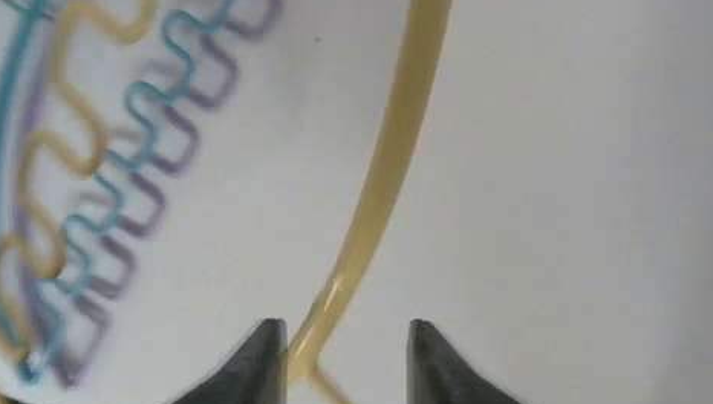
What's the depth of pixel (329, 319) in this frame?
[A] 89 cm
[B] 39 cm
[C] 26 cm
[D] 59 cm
B
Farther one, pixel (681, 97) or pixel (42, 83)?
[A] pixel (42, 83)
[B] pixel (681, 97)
A
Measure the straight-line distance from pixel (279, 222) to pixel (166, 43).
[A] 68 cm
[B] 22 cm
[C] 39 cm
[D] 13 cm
D
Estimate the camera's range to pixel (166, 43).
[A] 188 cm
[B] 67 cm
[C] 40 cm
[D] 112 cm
C
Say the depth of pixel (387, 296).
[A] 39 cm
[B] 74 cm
A
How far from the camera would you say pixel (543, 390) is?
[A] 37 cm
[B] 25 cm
A
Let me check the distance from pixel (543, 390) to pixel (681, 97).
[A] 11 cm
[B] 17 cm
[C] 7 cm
B
